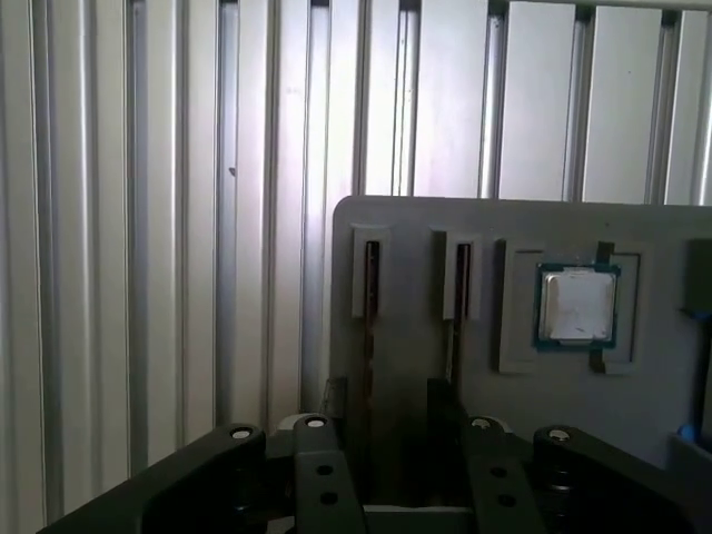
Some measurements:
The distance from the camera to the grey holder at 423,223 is 19.0 cm.
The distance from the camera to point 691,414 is 20.2 cm.
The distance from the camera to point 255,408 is 20.6 cm.
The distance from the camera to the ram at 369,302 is 17.4 cm.
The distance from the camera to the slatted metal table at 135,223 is 19.7 cm.
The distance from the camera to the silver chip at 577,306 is 18.5 cm.
